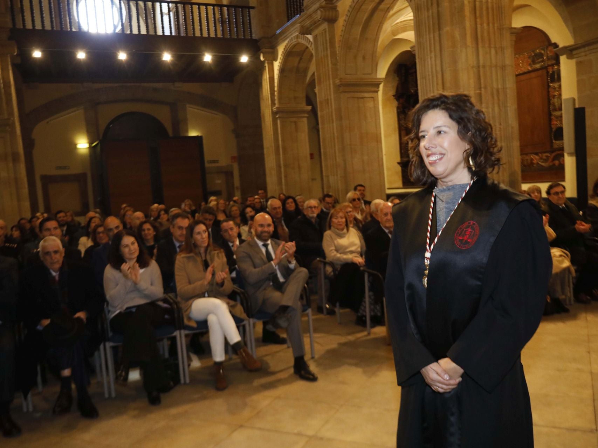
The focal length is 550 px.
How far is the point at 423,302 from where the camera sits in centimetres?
188

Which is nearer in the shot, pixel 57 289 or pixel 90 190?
pixel 57 289

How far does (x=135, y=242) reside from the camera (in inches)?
178

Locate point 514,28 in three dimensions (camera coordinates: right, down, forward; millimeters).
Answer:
(3717, -3372, 9523)

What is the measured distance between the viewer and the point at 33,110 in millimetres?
17221

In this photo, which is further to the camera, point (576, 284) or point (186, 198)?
point (186, 198)

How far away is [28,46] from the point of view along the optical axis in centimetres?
1292

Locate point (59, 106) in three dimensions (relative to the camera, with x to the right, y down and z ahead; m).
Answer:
(-7.77, -3.82, 17.50)

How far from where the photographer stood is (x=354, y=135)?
11171mm

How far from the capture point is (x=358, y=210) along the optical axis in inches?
318

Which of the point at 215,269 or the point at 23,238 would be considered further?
the point at 23,238

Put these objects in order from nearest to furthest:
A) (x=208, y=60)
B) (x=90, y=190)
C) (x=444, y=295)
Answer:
(x=444, y=295)
(x=208, y=60)
(x=90, y=190)

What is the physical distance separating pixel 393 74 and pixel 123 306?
42.5 feet

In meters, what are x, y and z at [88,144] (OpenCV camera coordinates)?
(-7.10, -2.70, 18.24)

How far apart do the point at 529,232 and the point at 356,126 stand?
9624 millimetres

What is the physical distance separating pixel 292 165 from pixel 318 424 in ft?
37.6

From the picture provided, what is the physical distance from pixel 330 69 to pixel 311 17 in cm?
144

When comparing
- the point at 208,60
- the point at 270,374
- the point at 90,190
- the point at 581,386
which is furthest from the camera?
the point at 90,190

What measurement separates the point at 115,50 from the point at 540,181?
412 inches

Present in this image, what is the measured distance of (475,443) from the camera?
1757 mm

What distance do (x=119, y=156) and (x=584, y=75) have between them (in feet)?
39.8

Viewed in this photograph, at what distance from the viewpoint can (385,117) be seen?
16.1 metres

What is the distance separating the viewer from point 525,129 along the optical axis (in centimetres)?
1172
